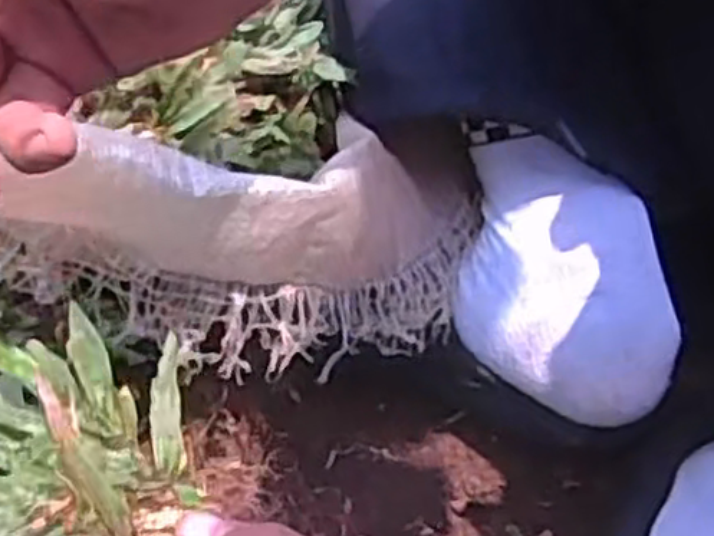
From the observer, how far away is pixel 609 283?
0.50 m

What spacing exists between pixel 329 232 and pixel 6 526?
20.0cm

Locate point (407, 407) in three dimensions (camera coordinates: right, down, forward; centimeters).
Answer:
(3.1, 8.5, 61.2)

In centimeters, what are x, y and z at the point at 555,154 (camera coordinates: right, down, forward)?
(9.5, -5.4, 49.3)

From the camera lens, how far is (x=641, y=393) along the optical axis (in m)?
0.52

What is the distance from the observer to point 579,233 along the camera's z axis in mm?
494

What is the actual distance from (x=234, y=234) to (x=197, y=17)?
12.6 centimetres

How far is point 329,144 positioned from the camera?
51.6 cm

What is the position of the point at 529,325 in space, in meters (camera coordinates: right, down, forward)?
(0.086, 0.029, 0.506)

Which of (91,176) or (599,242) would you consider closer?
(91,176)

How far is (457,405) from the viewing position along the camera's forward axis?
61.5 centimetres

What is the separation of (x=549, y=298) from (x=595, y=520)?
193 mm

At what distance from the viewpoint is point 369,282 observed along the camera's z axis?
1.524ft

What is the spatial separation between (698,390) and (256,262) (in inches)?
13.86

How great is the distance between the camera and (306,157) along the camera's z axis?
50.0 centimetres

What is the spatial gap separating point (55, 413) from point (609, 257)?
30.5 centimetres

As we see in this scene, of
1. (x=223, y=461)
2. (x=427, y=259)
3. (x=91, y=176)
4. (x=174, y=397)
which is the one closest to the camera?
(x=174, y=397)

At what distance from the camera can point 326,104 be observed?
0.52 meters

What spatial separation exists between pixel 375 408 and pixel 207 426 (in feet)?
0.35

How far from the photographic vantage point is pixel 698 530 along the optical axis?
0.55 m

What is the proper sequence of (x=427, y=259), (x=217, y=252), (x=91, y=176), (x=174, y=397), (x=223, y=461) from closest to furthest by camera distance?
(x=174, y=397)
(x=91, y=176)
(x=217, y=252)
(x=427, y=259)
(x=223, y=461)

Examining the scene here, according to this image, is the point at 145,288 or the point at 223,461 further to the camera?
the point at 223,461

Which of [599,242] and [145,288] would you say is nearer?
[145,288]
